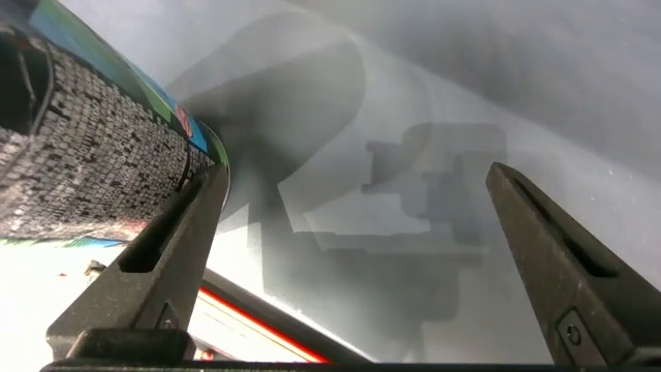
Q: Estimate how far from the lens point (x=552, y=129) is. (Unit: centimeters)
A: Roughly 17.2 centimeters.
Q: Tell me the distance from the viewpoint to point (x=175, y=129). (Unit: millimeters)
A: Roughly 106 millimeters.
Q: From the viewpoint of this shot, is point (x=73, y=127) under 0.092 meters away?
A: Yes.
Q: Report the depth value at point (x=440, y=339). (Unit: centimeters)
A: Roughly 14.8 centimeters.
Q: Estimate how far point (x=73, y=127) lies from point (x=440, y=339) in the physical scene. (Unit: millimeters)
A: Roughly 149 millimeters.
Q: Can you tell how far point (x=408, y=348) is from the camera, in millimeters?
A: Roughly 146 millimeters.
